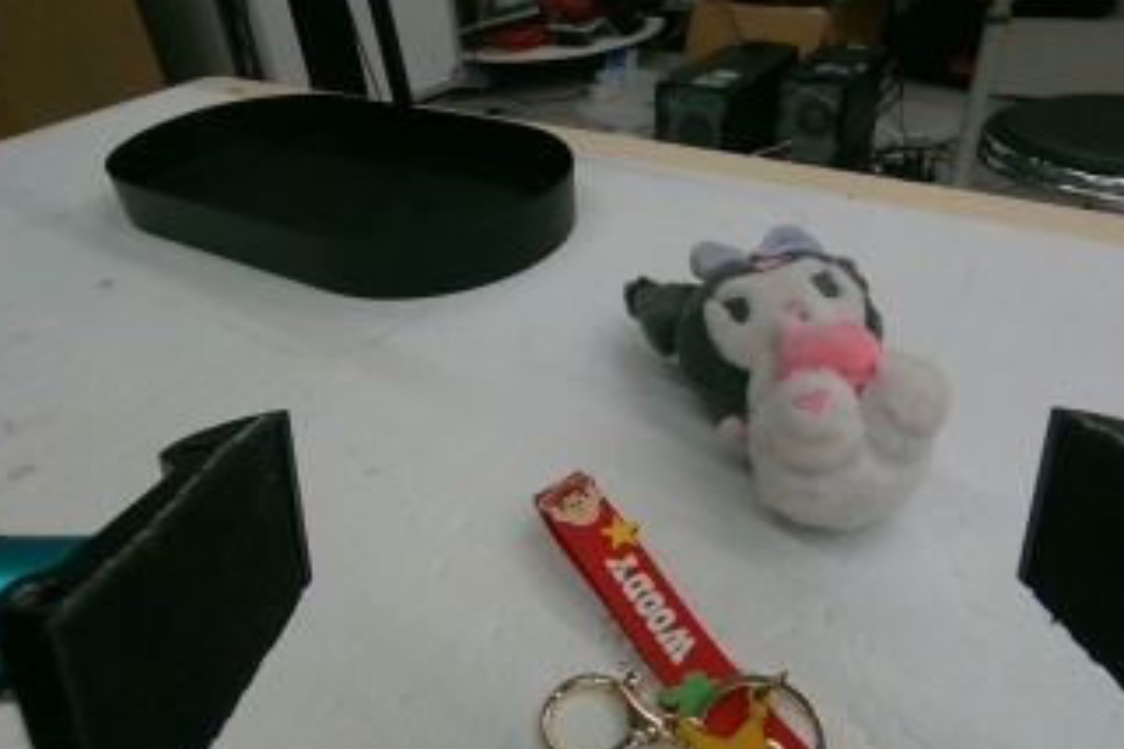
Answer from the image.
(1) If this photo were rotated 180 degrees, would the tray at 383,201 end up left of centre?
A. no
B. yes
Solution: A.
(2) Someone directly in front of the camera, looking back at it, wants to face the plush toy. Should they turn right or left?
A. left
B. right
Solution: A.
